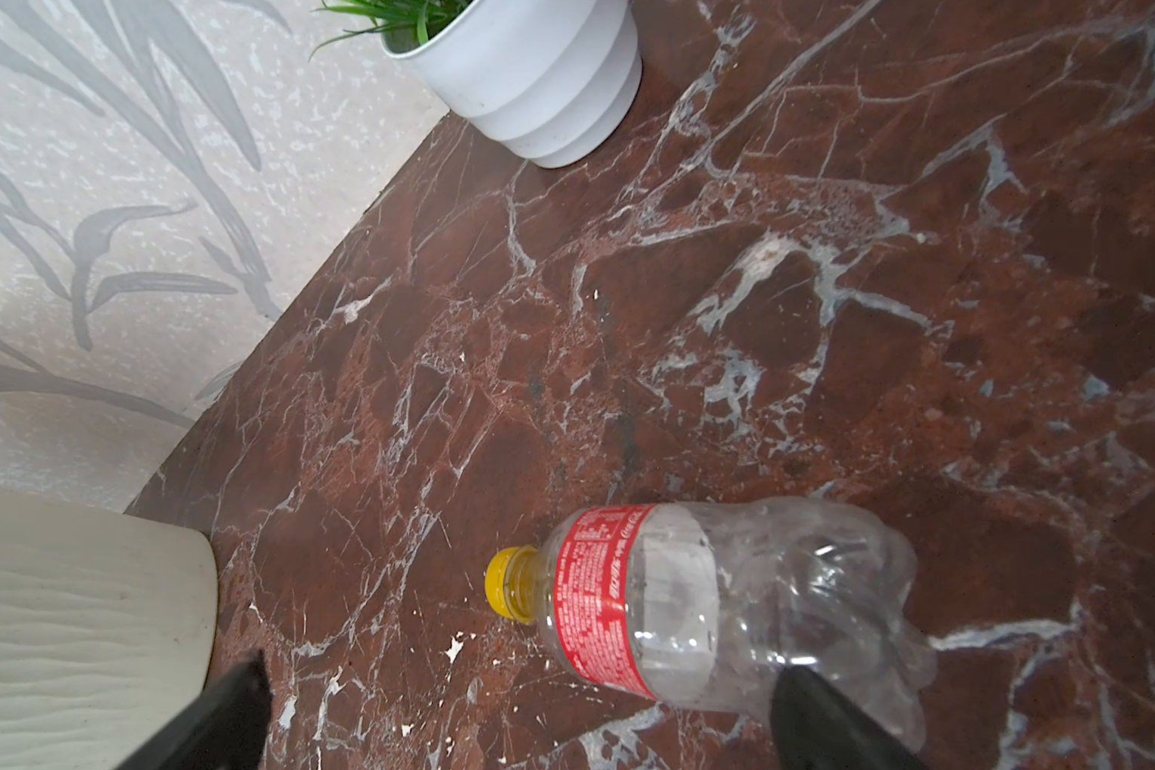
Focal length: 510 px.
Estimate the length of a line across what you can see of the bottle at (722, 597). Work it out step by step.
Actual size ≈ 15.2 cm
Opposite edges: (497, 555), (922, 636)
Size in pixels = √((922 − 497)² + (636 − 555)²) = 433 px
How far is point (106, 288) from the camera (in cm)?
51.1
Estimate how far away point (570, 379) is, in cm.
27.8
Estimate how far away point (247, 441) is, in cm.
51.1
